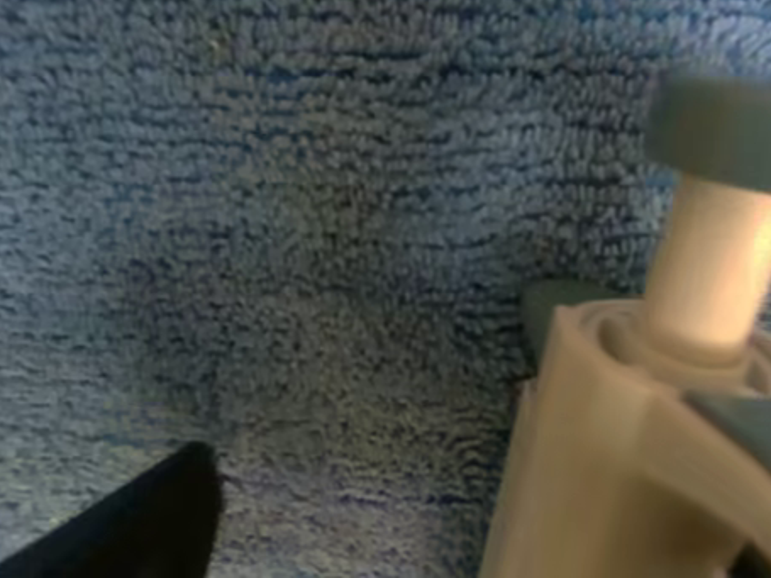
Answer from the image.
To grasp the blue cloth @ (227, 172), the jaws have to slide left.
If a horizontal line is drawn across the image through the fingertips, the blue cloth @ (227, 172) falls above it.
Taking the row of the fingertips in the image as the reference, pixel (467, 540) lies below it.
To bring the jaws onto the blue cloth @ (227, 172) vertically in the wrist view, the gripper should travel 2 in up.
